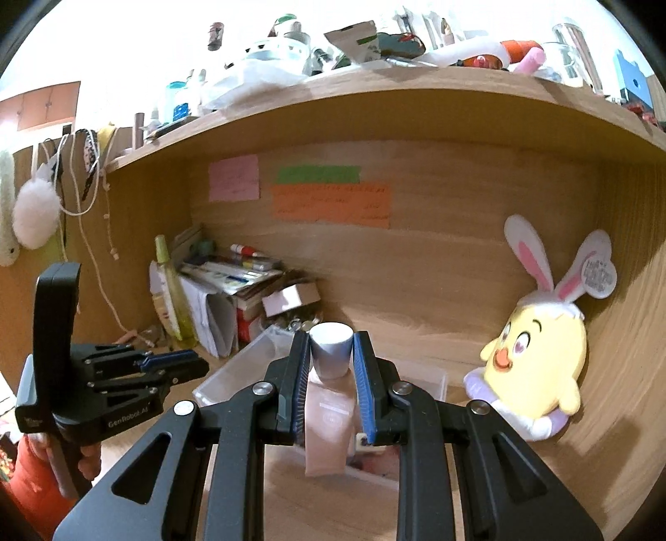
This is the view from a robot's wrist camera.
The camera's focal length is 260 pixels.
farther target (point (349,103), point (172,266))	Point (172,266).
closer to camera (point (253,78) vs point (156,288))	Point (253,78).
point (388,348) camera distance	0.440 meters.
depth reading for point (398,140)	0.315 meters.
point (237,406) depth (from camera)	0.068 meters.
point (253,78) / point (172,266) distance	0.361 meters.
